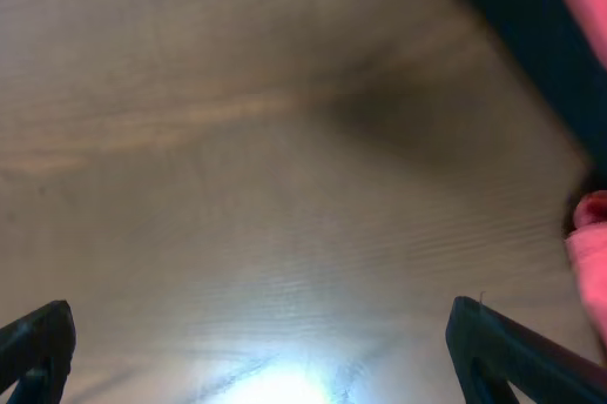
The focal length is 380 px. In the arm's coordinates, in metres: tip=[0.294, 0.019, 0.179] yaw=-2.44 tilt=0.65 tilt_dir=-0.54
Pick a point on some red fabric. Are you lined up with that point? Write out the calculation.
Red fabric: pixel (604, 276)
Spot straight below the gripper: (321, 284)
Error right in the picture ≈ 0.170 m
Error up in the picture ≈ 0.009 m
Picture right, in the arm's axes = (cos(yaw), sin(yaw)) = (cos(-2.44), sin(-2.44)) = (-0.764, -0.645)
Picture up, in the arm's axes = (-sin(yaw), cos(yaw)) = (0.645, -0.764)
Move = error right × picture right + error up × picture up = 0.170 × (-0.764, -0.645) + 0.009 × (0.645, -0.764) = (-0.124, -0.117) m
New position = tip + move = (0.294, 0.019) + (-0.124, -0.117) = (0.170, -0.098) m
Distance to move = √((-0.124)² + (-0.117)²) = 0.170 m
Lined up (within 0.02 m)? 0.170 ≥ 0.02, so no
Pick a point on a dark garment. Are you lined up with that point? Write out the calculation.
Dark garment: pixel (554, 64)
Spot straight below the gripper: (321, 284)
Error right in the picture ≈ 0.161 m
Error up in the picture ≈ 0.149 m
Picture right, in the arm's axes = (cos(yaw), sin(yaw)) = (cos(-2.44), sin(-2.44)) = (-0.764, -0.645)
Picture up, in the arm's axes = (-sin(yaw), cos(yaw)) = (0.645, -0.764)
Move = error right × picture right + error up × picture up = 0.161 × (-0.764, -0.645) + 0.149 × (0.645, -0.764) = (-0.027, -0.218) m
New position = tip + move = (0.294, 0.019) + (-0.027, -0.218) = (0.267, -0.199) m
Distance to move = √((-0.027)² + (-0.218)²) = 0.220 m
Lined up (within 0.02 m)? 0.220 ≥ 0.02, so no
